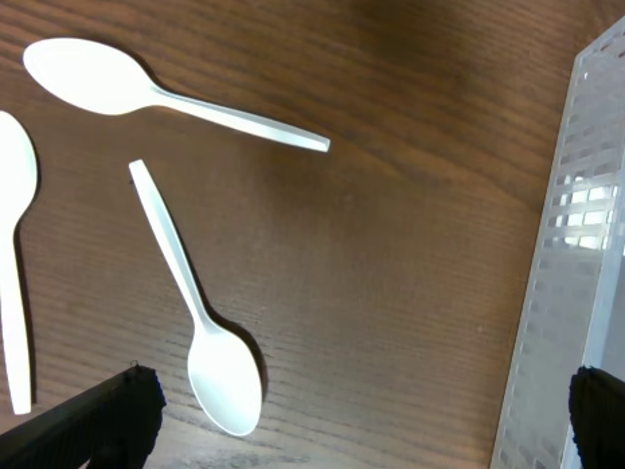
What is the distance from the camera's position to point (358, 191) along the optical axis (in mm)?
273

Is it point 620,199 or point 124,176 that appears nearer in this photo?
point 620,199

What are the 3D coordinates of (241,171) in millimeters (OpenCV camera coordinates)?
(-42, -38, 271)

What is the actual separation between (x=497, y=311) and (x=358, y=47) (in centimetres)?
19.2

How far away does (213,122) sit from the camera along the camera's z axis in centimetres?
27.1

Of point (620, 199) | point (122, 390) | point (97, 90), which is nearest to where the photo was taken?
point (122, 390)

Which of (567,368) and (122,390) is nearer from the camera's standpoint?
(122,390)

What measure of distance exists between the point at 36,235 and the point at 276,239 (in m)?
0.136

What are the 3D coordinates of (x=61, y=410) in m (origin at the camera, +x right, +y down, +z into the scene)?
(-0.041, 0.029, 0.075)

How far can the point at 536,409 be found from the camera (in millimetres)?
228

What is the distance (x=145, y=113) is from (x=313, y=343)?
171 millimetres

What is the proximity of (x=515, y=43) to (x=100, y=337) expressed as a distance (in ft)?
1.050

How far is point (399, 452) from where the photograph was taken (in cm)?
27.1

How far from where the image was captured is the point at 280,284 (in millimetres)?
271

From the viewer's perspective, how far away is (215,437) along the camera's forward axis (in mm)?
268

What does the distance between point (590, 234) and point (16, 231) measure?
0.316 m

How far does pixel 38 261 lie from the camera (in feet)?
0.875

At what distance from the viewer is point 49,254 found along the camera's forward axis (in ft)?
0.875

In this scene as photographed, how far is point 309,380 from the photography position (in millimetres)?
270

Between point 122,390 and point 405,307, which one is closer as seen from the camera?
point 122,390

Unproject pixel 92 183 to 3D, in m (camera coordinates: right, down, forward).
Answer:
(-0.127, -0.030, 0.268)

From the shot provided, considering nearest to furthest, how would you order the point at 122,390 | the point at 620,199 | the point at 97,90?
the point at 122,390
the point at 620,199
the point at 97,90

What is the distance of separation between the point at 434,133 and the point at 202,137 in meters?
0.145
